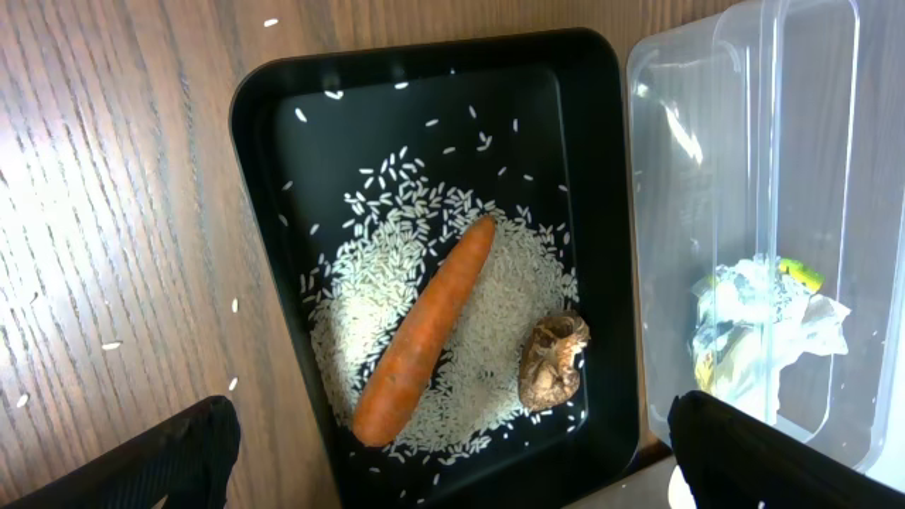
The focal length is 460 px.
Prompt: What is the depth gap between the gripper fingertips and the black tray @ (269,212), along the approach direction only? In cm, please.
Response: 12.6 cm more.

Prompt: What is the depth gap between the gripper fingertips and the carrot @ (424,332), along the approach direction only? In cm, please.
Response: 12.4 cm more.

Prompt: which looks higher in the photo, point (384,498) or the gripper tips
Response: In the photo, the gripper tips appear higher than point (384,498).

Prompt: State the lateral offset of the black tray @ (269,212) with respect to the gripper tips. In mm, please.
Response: 85 mm to the left to line up with the black tray @ (269,212).

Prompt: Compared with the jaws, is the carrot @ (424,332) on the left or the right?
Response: Left.

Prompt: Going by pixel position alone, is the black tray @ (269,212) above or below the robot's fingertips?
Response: The black tray @ (269,212) appears above the robot's fingertips in the image.

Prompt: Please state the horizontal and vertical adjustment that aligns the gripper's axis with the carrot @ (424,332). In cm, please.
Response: The alignment correction needed for the carrot @ (424,332) in the gripper frame is 1.5 cm to the left and 6.7 cm down.

